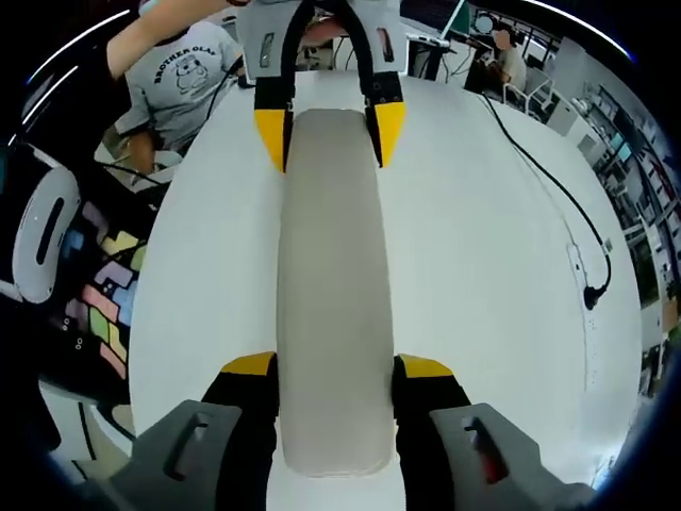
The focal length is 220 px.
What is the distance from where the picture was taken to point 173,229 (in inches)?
7.94

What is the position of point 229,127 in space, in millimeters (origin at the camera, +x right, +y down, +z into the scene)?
(-167, -198, 278)

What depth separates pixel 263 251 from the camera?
0.631ft

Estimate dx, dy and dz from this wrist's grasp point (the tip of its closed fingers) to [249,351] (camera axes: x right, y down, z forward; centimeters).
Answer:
(-8.1, 2.1, 2.9)

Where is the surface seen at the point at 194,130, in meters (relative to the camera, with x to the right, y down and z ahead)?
(-0.428, -0.373, 0.494)

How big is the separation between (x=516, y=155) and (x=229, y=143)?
1.551 ft

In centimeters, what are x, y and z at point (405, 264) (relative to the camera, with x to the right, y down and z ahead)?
(5.9, 0.8, 18.8)

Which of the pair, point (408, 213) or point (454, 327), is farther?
point (408, 213)

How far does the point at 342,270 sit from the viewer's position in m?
0.106

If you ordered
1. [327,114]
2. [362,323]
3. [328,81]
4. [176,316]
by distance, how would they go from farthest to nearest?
[328,81] > [176,316] > [327,114] > [362,323]

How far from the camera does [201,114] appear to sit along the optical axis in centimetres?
46.8

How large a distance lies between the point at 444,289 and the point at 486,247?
7.5cm

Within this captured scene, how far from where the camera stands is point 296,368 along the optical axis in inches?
3.49

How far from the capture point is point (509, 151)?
0.917ft

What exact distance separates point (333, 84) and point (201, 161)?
0.280m

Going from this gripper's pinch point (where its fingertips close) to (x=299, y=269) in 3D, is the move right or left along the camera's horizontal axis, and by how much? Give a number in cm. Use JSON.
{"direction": "left", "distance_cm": 2.9}

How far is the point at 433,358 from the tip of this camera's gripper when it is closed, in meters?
0.077

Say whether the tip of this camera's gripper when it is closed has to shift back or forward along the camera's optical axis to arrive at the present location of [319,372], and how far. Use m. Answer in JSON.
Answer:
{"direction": "back", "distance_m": 0.039}

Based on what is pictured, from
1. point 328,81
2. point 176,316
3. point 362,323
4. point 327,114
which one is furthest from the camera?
point 328,81

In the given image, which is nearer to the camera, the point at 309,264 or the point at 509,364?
the point at 309,264

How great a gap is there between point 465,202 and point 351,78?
0.350 m

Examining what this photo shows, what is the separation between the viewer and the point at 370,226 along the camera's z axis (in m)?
0.115

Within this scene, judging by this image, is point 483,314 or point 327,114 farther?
point 483,314

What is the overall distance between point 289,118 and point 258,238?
111mm

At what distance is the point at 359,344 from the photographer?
0.095 meters

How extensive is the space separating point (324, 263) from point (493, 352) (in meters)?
0.177

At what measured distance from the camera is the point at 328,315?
9.9 cm
